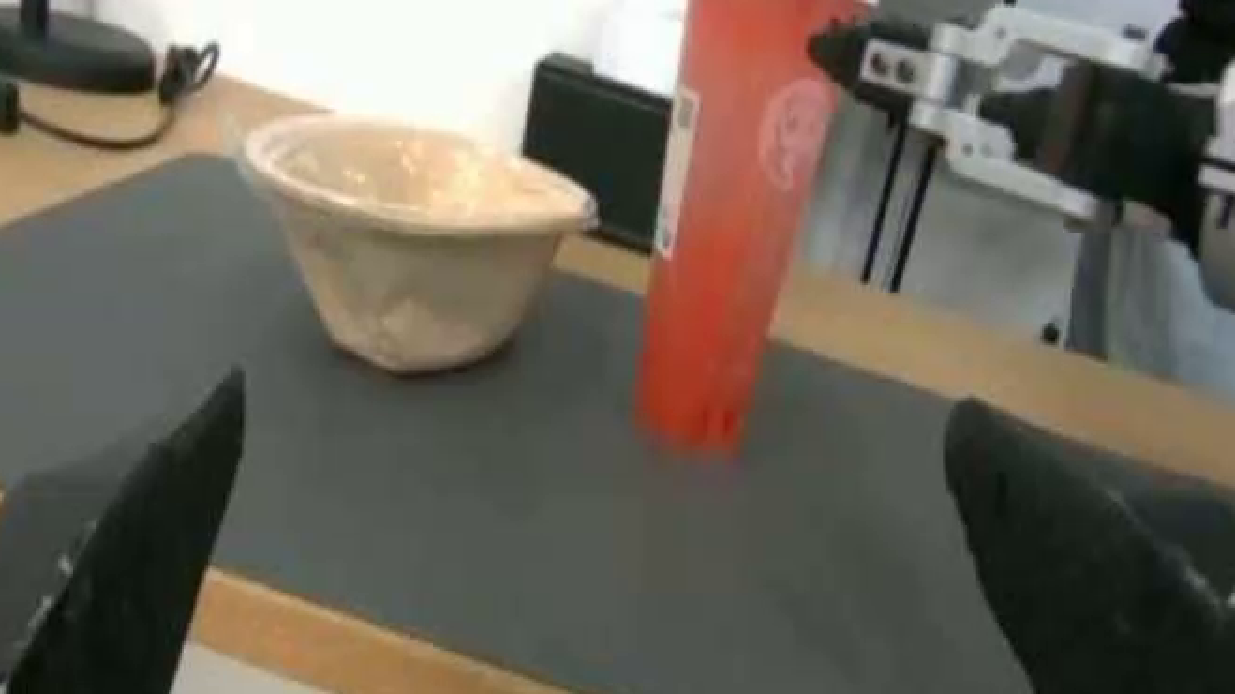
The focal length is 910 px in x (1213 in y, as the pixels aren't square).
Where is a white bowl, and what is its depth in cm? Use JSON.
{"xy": [426, 233], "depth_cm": 36.8}
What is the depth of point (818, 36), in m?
0.371
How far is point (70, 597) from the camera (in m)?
0.085
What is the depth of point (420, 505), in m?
0.336
